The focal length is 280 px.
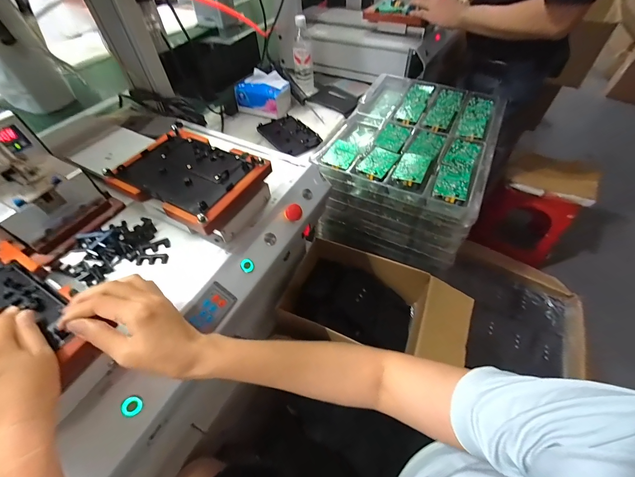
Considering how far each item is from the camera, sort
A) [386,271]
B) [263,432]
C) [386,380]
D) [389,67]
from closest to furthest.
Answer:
1. [386,380]
2. [263,432]
3. [386,271]
4. [389,67]

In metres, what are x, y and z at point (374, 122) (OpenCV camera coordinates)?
(0.148, -0.298, 0.723)

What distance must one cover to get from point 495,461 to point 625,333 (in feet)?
5.16

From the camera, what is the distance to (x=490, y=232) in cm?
145.1

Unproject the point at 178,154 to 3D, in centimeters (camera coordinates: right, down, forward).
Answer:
(-23.2, -14.0, 46.7)

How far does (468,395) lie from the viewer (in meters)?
0.26

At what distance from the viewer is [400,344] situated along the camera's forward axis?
662mm

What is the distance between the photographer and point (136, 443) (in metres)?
0.34

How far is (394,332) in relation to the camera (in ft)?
2.21

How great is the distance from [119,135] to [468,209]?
0.69 metres

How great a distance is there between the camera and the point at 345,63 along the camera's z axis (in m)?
0.92

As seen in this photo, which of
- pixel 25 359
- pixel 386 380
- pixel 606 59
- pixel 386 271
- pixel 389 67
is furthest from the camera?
pixel 606 59

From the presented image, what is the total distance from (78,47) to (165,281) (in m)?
1.75

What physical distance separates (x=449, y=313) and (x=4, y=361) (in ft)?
2.27

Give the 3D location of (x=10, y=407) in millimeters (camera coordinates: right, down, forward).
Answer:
(-241, 132, 218)

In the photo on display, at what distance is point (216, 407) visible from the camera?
59.6cm

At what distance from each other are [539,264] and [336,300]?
1348 millimetres

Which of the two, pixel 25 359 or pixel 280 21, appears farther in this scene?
pixel 280 21

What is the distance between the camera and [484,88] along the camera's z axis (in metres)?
0.81

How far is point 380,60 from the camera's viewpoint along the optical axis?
0.88 meters

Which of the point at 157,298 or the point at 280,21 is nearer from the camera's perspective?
the point at 157,298

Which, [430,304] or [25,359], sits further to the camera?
[430,304]

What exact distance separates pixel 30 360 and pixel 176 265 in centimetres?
18.9
